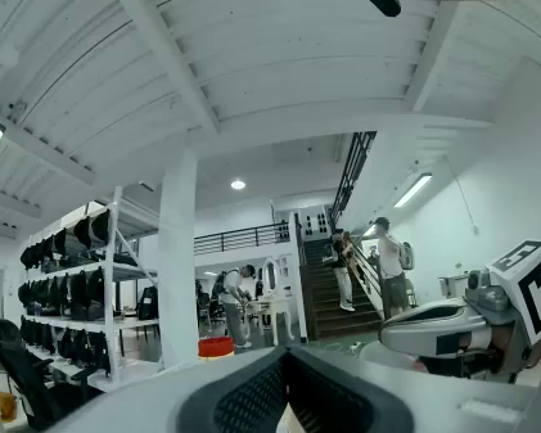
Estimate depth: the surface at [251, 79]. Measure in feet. The estimated depth of the surface at [251, 79] from the camera is 5.2ft.
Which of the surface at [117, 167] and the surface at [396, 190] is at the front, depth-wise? Of the surface at [396, 190] and the surface at [117, 167], the one nearer the lens is the surface at [117, 167].
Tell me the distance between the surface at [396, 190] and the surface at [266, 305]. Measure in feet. Between the surface at [396, 190] and the surface at [266, 305], the distance is 11.3ft.
